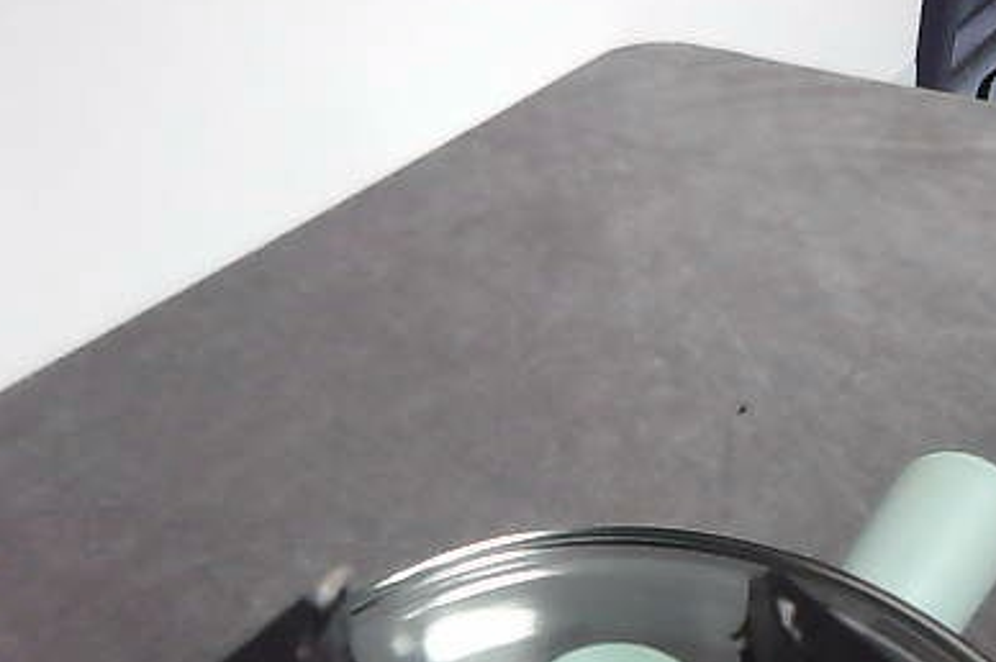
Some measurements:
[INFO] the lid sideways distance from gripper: 20 mm to the left
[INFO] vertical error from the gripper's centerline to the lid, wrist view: 65 mm down
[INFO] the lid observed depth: 231 mm
